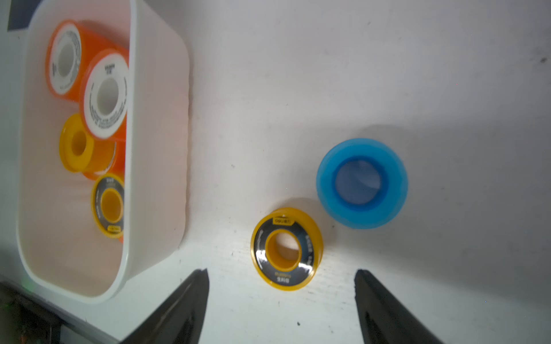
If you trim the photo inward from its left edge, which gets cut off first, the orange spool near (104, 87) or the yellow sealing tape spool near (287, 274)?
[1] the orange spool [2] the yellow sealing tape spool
[1] the orange spool
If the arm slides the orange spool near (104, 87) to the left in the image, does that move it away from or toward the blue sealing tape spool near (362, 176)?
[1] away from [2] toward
[1] away from
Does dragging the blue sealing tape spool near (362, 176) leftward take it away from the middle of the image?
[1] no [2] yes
[1] no
